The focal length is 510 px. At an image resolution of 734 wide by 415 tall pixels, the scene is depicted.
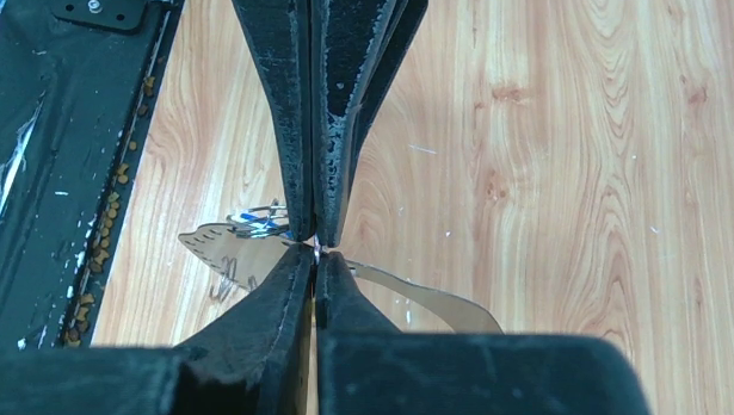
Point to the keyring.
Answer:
(235, 252)

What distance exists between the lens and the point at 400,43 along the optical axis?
142 millimetres

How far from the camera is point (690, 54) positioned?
492mm

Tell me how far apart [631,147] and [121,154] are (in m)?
0.417

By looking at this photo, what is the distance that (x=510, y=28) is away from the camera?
465mm

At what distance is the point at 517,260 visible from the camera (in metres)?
0.399

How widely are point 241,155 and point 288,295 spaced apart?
298mm

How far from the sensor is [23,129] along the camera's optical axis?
1.159ft

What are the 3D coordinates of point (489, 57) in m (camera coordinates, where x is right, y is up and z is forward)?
(0.107, 0.131, 0.451)

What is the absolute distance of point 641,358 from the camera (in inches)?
15.48

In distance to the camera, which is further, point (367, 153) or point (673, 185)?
point (673, 185)

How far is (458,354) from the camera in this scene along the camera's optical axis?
3.5 cm

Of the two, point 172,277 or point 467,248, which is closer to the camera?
point 172,277

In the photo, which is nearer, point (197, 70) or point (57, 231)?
point (57, 231)

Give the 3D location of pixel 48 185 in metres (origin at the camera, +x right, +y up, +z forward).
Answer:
(-0.228, 0.016, 0.351)

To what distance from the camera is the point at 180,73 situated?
396 millimetres

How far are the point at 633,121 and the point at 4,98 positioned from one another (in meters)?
0.510

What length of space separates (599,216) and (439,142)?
5.59 inches
